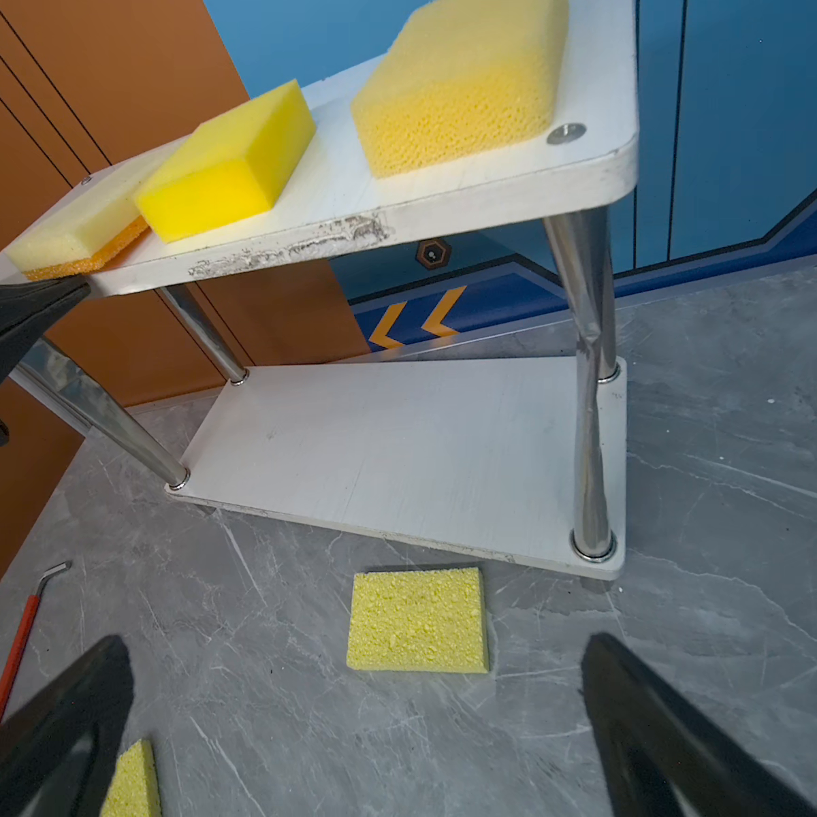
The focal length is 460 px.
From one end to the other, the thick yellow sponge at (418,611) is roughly 123 millimetres.
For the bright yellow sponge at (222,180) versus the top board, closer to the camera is the top board.
